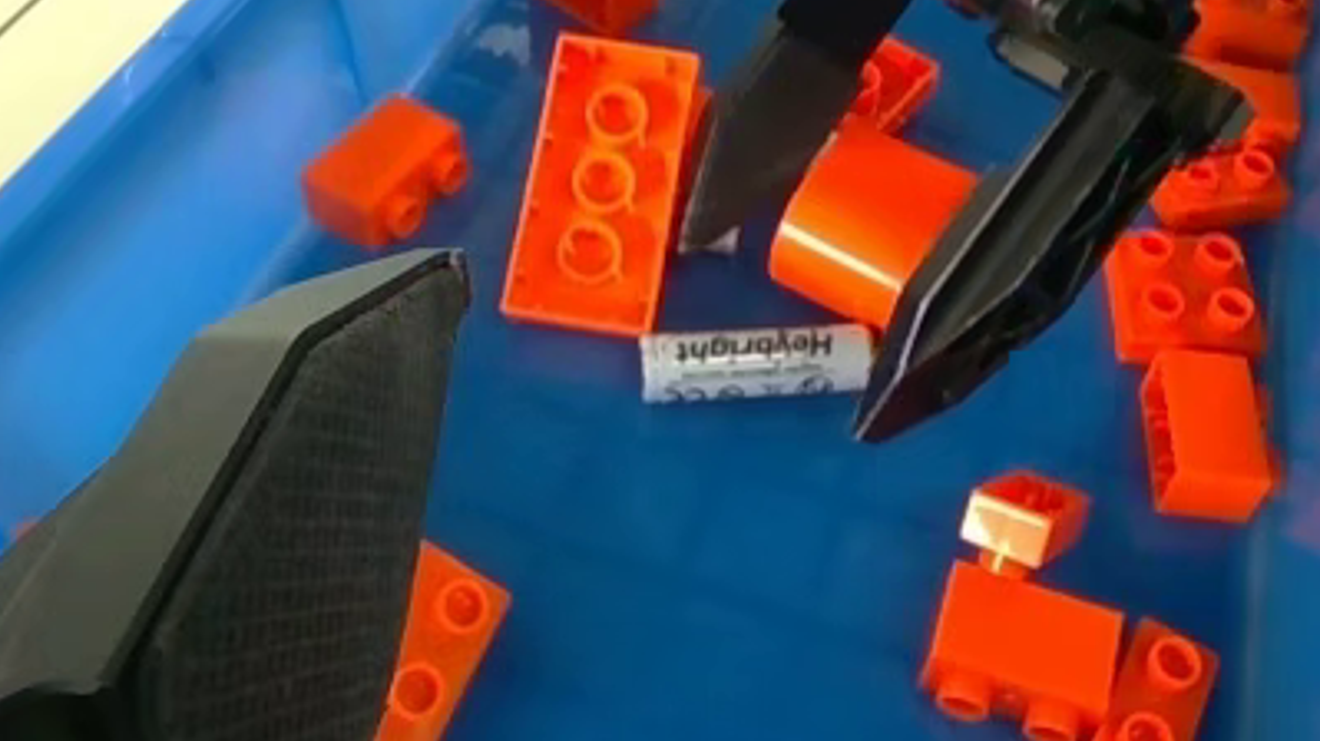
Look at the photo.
Q: A tight bounding box around the battery at pixel (808, 358) must grow to also include the orange plate brick at pixel (603, 183). Which side edge has to be pushed outward, the left or right one?
A: left
Q: Moving a pointer rightward across the image, is the battery at pixel (808, 358) reached after the orange plate brick at pixel (603, 183)?
A: yes
